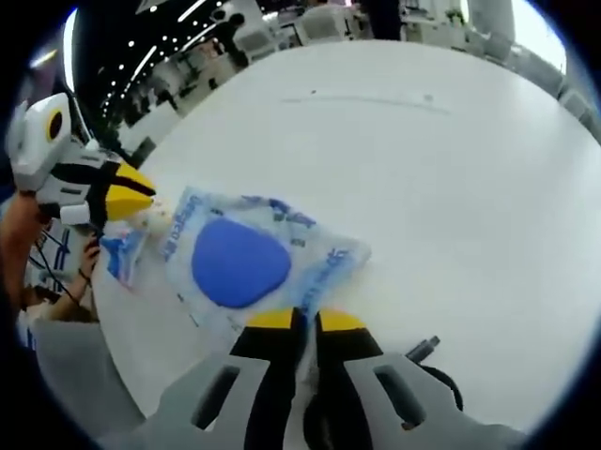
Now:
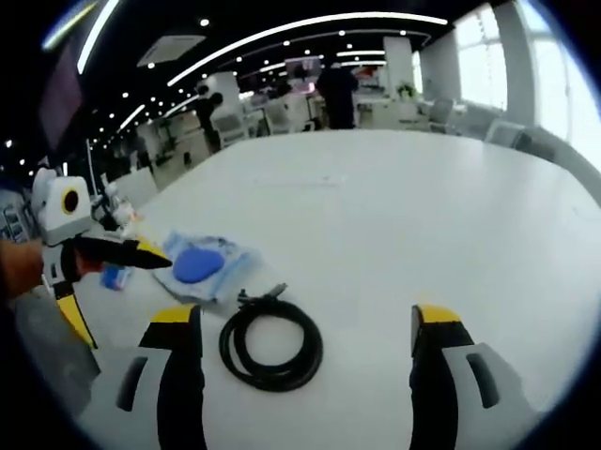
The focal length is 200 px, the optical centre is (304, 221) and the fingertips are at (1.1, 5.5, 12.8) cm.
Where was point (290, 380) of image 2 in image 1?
out of view
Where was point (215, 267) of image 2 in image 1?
[277, 277]
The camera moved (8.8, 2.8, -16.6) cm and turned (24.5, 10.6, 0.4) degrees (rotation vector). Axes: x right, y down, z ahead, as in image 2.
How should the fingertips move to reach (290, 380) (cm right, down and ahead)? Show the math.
In image 1: out of view, so can't triangulate
Estimated depth ≈ 13.9 cm
Right of the camera ≈ -1.2 cm
Down from the camera ≈ 14.5 cm
Offset = (right, down, depth) - fingertips = (-1.2, 14.5, 13.9) - (1.1, 5.5, 12.8) = (-2.3, 9.0, 1.1) cm
Would closing now pinch that exact spot? no
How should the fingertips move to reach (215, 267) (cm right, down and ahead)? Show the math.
In image 1: (277, 277)
Lens distortion: small
With the camera's turn undone = (277, 277) rotated by (-24.5, -10.6, -0.4) degrees = (225, 397)
Disparity in y = 397 - 267 = 130 px
Pixels from centre = 397 - 221 = 176 px
Depth = (focal length * move down - pixels from centre * move ahead) / disparity = (200 * 2.8 - 176 * (-16.6)) / 130 = (560 - (-2921.6)) / 130 = 3481.6 / 130 = 26.8 cm
Right of the camera ≈ -13.1 cm
Down from the camera ≈ 6.8 cm
Offset = (right, down, depth) - fingertips = (-13.1, 6.8, 26.8) - (1.1, 5.5, 12.8) = (-14.2, 1.3, 14.0) cm
Would closing now pinch that exact spot? no
